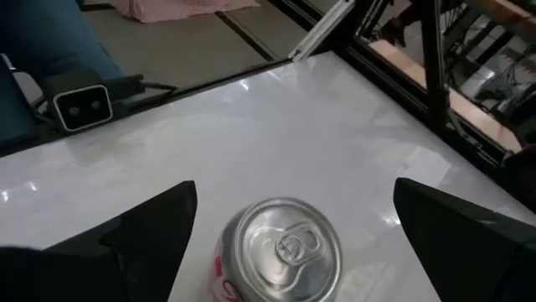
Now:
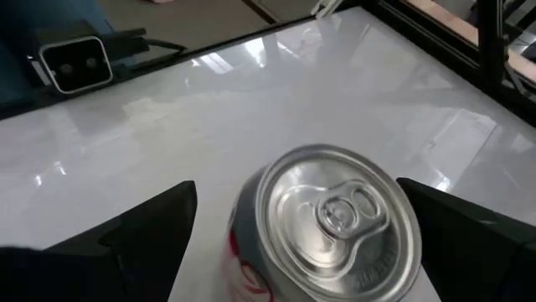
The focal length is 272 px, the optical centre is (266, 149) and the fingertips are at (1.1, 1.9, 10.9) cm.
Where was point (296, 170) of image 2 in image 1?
[264, 215]
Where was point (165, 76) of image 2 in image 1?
[158, 113]
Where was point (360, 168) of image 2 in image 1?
[309, 214]
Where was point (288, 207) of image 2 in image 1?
[257, 242]
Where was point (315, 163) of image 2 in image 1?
[279, 209]
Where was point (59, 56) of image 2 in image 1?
[70, 101]
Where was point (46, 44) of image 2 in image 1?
[60, 93]
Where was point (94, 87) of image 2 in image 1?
[95, 124]
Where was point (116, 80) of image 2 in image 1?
[115, 117]
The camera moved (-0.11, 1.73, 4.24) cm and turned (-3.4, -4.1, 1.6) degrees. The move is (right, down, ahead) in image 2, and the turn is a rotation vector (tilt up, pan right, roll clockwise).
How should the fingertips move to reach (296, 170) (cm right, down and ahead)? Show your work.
Same point in image 1: (264, 215)
Lens distortion: small
With the camera's turn undone = (264, 215) rotated by (3.4, 4.1, -1.6) degrees = (285, 198)
Shift in y = 198 − 170 = 28 px
Pixels from centre = 198 − 149 = 49 px
Depth = (focal length × move down − pixels from centre × move ahead) / shift = (272 × 1.73 − 49 × 4.24) / 28 = (470.56 − 207.76) / 28 = 262.8 / 28 = 9.4 cm
Right of the camera = (x − centre x) × depth / focal length = (296 − 266) × 9.4 / 272 = 1.0 cm
Down from the camera = (y − centre y) × depth / focal length = (170 − 149) × 9.4 / 272 = 0.7 cm
Offset = (right, down, depth) − fingertips = (1.0, 0.7, 9.4) − (1.1, 1.9, 10.9) = (-0.1, -1.2, -1.5) cm
Between the fingers? maybe
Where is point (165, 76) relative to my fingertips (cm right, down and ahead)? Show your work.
Same point in image 1: (158, 113)
Lens distortion: small
With the camera's turn undone = (158, 113) rotated by (3.4, 4.1, -1.6) degrees = (178, 100)
Shift in y = 100 − 76 = 24 px
Pixels from centre = 100 − 149 = -49 px
Depth = (focal length × move down − pixels from centre × move ahead) / shift = (272 × 1.73 − (-49) × 4.24) / 24 = (470.56 − (-207.76)) / 24 = 678.32 / 24 = 28.3 cm
Right of the camera = (x − centre x) × depth / focal length = (165 − 266) × 28.3 / 272 = -10.5 cm
Down from the camera = (y − centre y) × depth / focal length = (76 − 149) × 28.3 / 272 = -7.6 cm
Offset = (right, down, depth) − fingertips = (-10.5, -7.6, 28.3) − (1.1, 1.9, 10.9) = (-11.6, -9.5, 17.4) cm
Between the fingers? no
